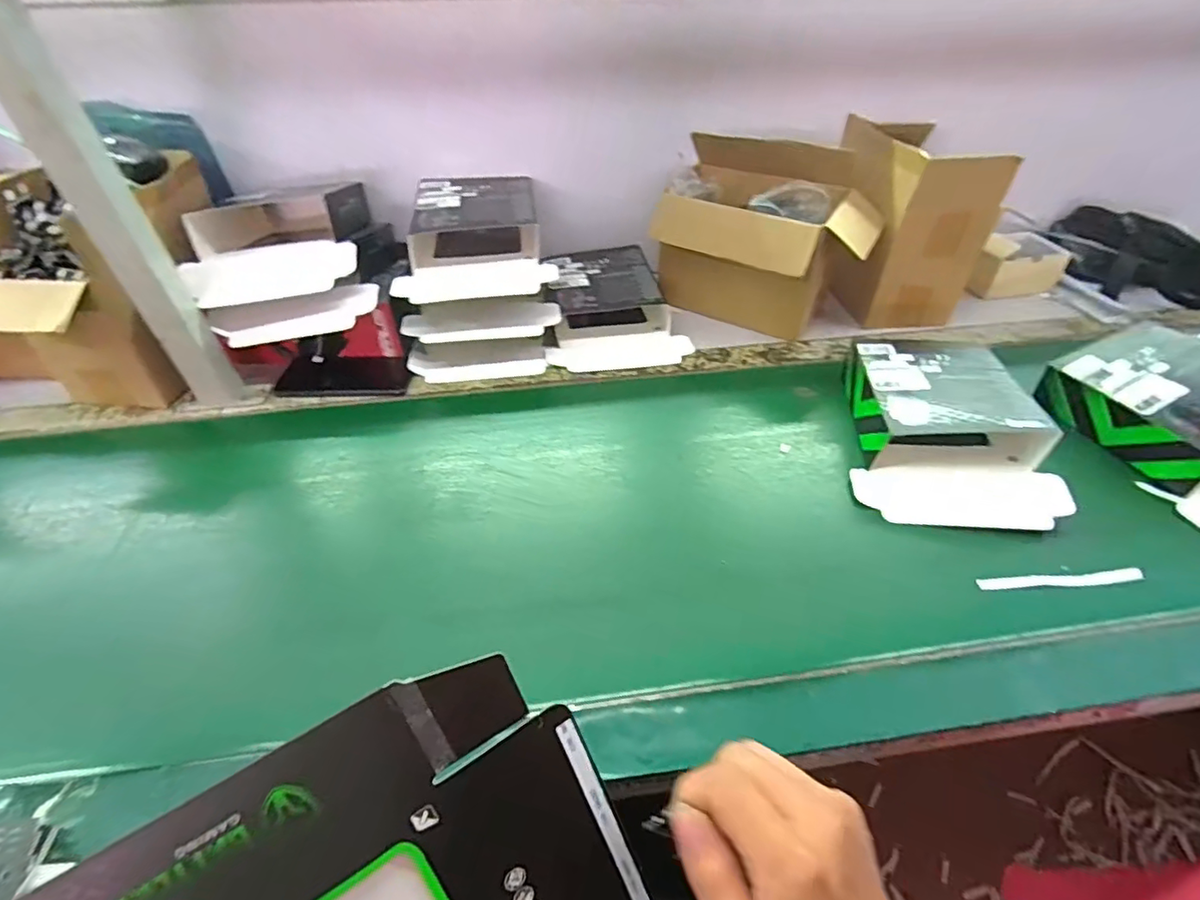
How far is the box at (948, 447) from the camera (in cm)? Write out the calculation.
Edges: (857, 434), (1063, 434)
Actual size: about 22.5 cm
Apparent size = 1063 - 857 = 206 px
Focal length: about 560 px
Depth = focal length * actual size / apparent size = 560 * 22.5 / 206 = 61.2 cm
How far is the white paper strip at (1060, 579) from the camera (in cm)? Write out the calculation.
Edges: (978, 587), (1143, 575)
Actual size: about 14.8 cm
Apparent size = sqrt((1143 - 978)^2 + (587 - 575)^2) = 165 px
Depth = focal length * actual size / apparent size = 560 * 14.8 / 165 = 50.2 cm
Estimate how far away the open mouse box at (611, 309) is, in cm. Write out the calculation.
Edges: (545, 349), (695, 349)
Actual size: about 21.9 cm
Apparent size = 695 - 545 = 150 px
Depth = focal length * actual size / apparent size = 560 * 21.9 / 150 = 81.8 cm
